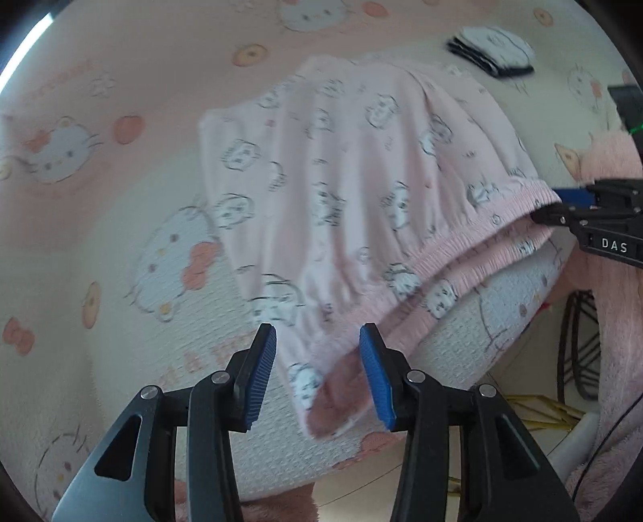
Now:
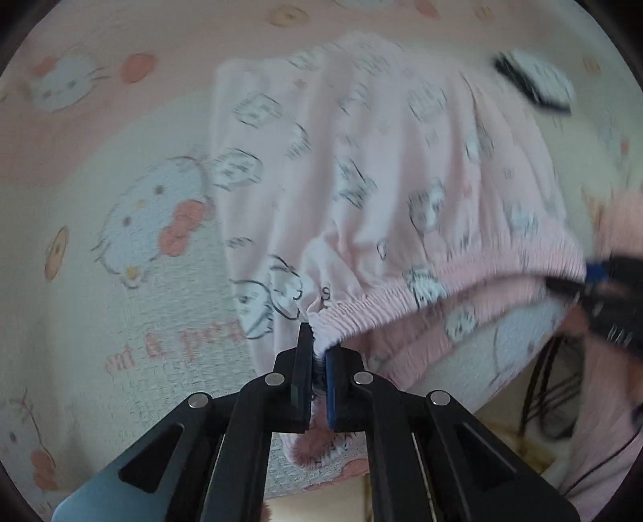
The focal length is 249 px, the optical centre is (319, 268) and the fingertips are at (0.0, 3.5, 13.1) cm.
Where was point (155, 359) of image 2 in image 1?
[194, 374]
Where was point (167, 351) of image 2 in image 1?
[203, 365]
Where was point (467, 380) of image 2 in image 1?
[460, 349]
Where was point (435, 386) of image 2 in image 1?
[428, 360]
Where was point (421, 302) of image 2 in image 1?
[401, 297]
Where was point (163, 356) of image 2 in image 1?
[200, 370]
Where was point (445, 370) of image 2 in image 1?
[435, 343]
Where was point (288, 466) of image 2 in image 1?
[314, 446]
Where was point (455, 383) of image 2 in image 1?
[448, 353]
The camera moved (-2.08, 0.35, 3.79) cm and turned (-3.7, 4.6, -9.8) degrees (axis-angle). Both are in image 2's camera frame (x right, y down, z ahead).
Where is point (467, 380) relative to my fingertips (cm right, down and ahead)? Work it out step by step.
Match in image 1: (460, 349)
Lens distortion: too large to triangulate
Estimated depth ≈ 15.3 cm
Right of the camera ≈ 11.5 cm
Down from the camera ≈ 8.7 cm
From the fingertips = (right, down, depth) - fingertips = (11.5, 8.7, 15.3) - (0.0, 3.5, 13.1) = (11.5, 5.2, 2.2) cm
Would closing now pinch that exact spot? no
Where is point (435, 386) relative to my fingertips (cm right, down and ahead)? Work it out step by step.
Match in image 1: (428, 360)
Lens distortion: too large to triangulate
Estimated depth ≈ 15.3 cm
Right of the camera ≈ 8.5 cm
Down from the camera ≈ 8.6 cm
From the fingertips = (right, down, depth) - fingertips = (8.5, 8.6, 15.3) - (0.0, 3.5, 13.1) = (8.5, 5.1, 2.2) cm
Would closing now pinch that exact spot? no
